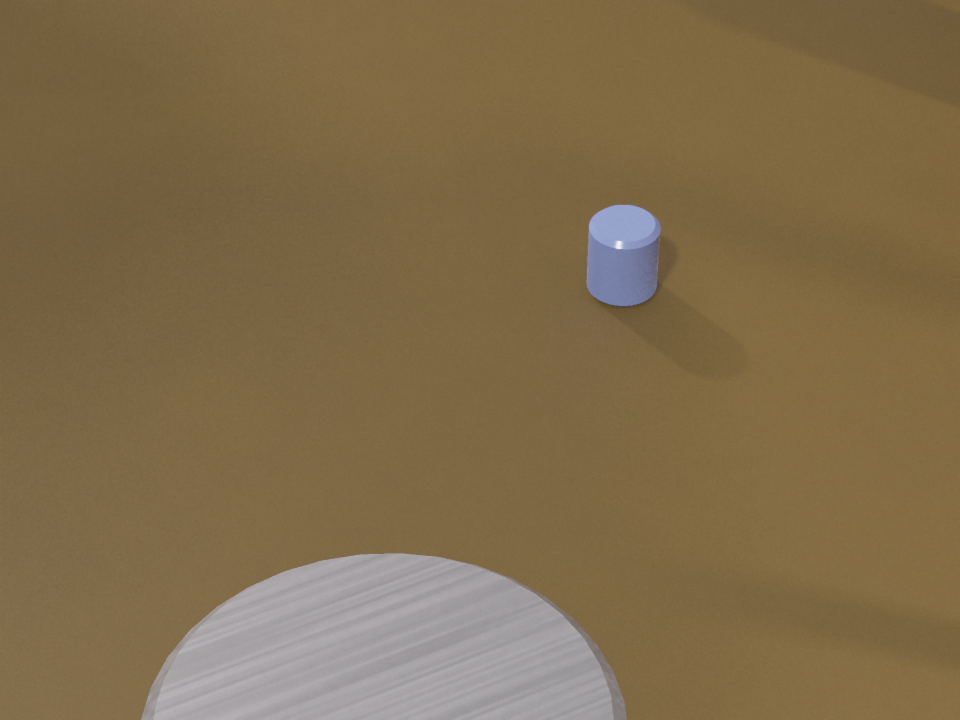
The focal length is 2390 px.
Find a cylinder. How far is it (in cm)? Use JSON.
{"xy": [623, 255], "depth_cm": 60.5}
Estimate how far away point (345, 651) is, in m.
0.331
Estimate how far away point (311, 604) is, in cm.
33.8
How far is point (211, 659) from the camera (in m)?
0.330
